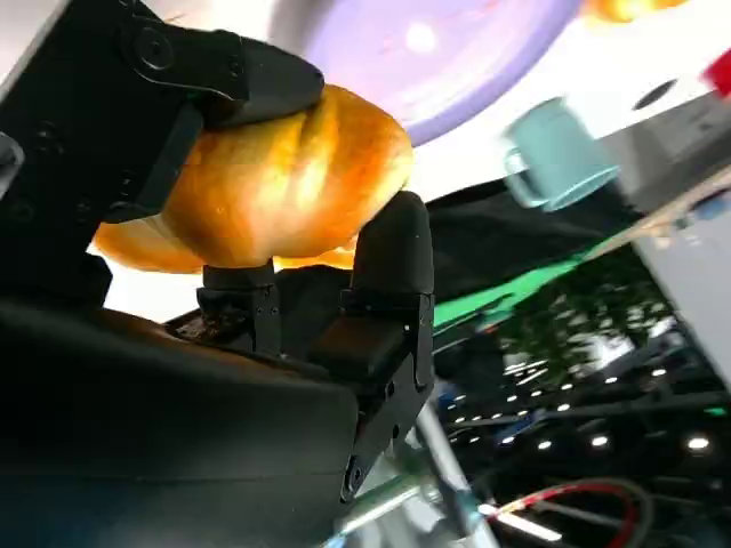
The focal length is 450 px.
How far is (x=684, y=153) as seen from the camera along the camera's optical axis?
1.545 metres

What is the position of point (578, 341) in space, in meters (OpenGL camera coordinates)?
(1.691, -0.506, -3.550)

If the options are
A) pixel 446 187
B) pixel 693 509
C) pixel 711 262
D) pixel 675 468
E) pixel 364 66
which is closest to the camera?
pixel 364 66

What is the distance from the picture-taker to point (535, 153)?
1.504 feet

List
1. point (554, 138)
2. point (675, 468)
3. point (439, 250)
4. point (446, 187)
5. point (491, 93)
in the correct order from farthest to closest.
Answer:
point (675, 468) → point (439, 250) → point (446, 187) → point (554, 138) → point (491, 93)

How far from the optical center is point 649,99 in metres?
0.597

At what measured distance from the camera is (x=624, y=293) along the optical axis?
11.000 feet

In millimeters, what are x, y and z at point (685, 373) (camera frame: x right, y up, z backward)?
(2759, -825, -3823)

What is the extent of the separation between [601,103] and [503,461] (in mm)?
4770

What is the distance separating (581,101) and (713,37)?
167 mm

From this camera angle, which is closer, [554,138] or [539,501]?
[554,138]

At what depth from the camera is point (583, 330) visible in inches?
138.77

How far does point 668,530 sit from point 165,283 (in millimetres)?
4202

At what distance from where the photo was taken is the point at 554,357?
3657 millimetres

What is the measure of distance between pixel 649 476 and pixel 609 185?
13.614 feet

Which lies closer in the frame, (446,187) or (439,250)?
(446,187)

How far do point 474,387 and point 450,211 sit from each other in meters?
2.313

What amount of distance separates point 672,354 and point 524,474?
1830 millimetres

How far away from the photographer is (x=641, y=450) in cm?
408.8

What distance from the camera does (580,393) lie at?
4385 millimetres

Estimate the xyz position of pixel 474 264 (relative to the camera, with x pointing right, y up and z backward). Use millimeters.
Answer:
(226, 30, -935)

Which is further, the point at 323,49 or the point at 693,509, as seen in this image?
the point at 693,509

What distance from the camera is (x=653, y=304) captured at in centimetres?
325.3
